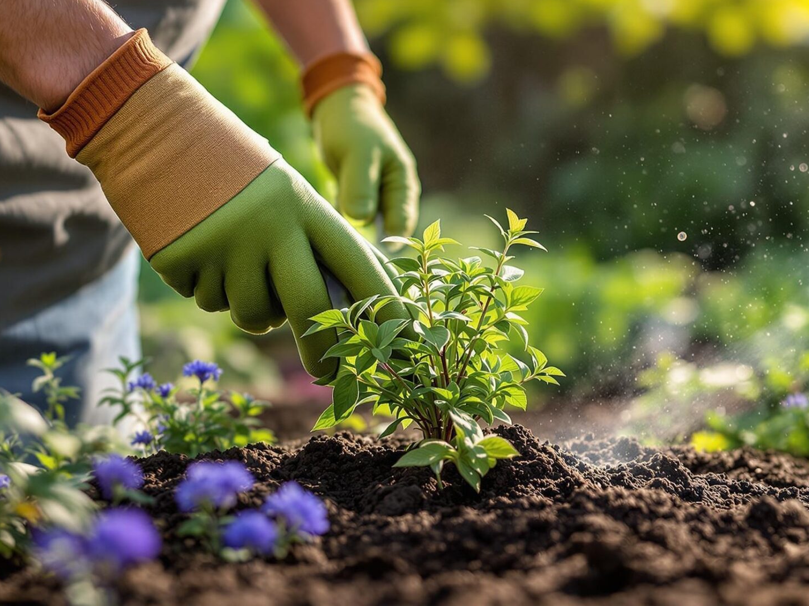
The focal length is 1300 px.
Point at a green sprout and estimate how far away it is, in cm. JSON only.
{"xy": [441, 350], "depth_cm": 72.9}
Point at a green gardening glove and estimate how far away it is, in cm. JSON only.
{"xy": [214, 199], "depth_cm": 74.4}
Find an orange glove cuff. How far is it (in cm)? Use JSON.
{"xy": [105, 91], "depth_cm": 72.0}
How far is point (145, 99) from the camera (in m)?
0.725
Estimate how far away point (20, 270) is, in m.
0.949
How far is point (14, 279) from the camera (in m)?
0.940
